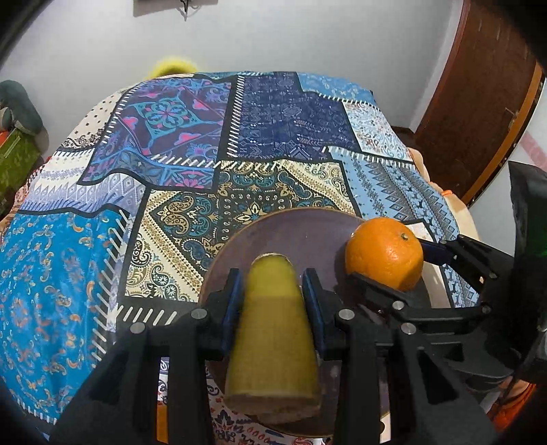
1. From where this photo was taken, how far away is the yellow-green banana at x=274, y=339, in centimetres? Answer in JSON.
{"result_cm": 7.4}
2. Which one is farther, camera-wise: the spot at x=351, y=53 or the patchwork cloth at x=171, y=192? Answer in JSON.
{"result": "spot at x=351, y=53"}
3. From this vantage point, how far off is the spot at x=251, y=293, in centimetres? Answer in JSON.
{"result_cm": 10.3}
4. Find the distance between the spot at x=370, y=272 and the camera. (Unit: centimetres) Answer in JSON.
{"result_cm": 13.2}
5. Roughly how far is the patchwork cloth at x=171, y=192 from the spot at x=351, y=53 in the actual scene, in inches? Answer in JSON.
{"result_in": 55.6}
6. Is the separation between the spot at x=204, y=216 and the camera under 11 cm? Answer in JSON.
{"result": false}
